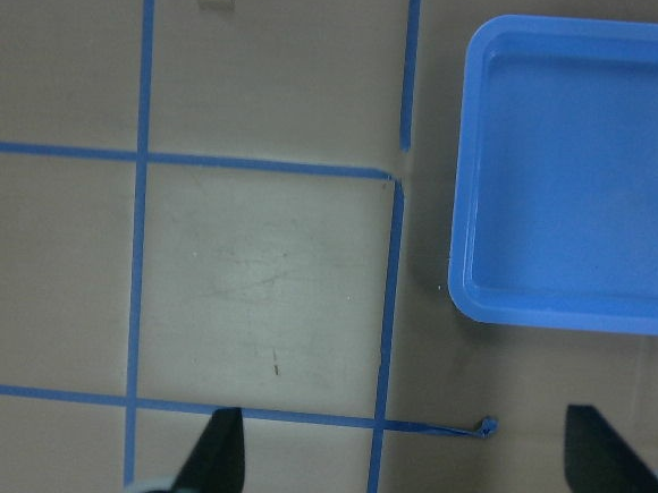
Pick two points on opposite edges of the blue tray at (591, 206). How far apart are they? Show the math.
Physical size: about 26.1 cm
Edge pixels: (585, 328), (606, 22)
Size in pixels = sqrt((606 - 585)^2 + (328 - 22)^2) = 307 px
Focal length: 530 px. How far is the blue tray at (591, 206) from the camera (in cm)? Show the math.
Distance = focal length * physical size / size in pixels = 530 * 26.1 / 307 = 45.1 cm
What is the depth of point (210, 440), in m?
0.12
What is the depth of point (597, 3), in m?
0.47
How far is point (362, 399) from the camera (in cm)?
50.7
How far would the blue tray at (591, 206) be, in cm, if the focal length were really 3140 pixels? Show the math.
Distance = focal length * physical size / size in pixels = 3140 * 26.1 / 307 = 267.0 cm
